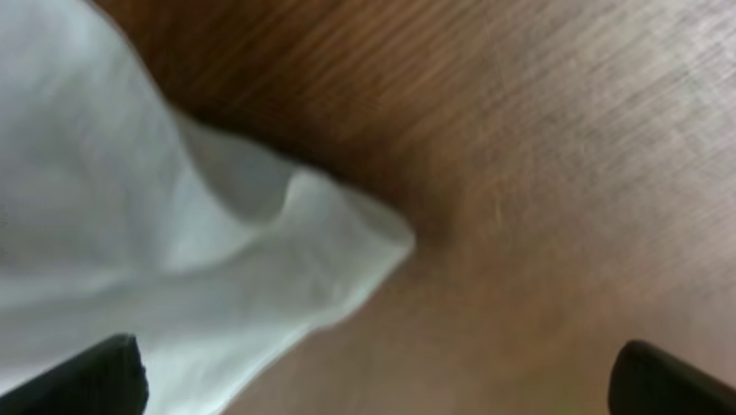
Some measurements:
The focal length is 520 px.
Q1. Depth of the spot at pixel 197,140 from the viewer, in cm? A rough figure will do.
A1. Estimated at 10 centimetres.

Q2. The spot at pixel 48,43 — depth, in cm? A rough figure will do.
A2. It's 9 centimetres away.

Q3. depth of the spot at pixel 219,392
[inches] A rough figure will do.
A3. Roughly 6 inches.

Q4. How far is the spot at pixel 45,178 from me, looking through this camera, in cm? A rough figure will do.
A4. The spot at pixel 45,178 sits about 11 centimetres away.

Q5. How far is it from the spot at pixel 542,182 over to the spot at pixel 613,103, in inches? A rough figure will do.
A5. Roughly 1 inch.

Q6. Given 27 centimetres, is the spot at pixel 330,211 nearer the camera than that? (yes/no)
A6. Yes.

